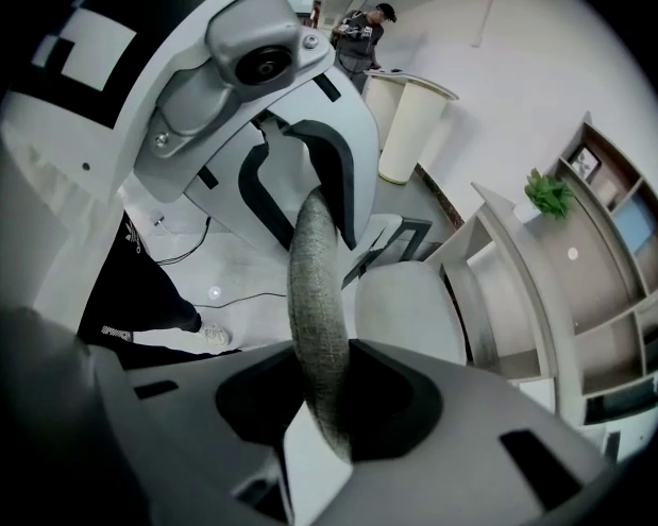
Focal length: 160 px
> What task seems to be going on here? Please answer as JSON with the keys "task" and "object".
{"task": "holding or passing an item between two grippers", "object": "long, curved grey item"}
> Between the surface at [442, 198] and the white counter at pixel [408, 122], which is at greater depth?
The surface at [442, 198]
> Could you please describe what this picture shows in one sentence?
A wide-angle view from a gripper shows a long, curved grey item held between two sets of black-tipped jaws, in a white room with a curved shelving unit, a white stand and a person in dark clothes and a cap in the background.
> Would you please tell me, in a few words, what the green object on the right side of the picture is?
A leafy green plant
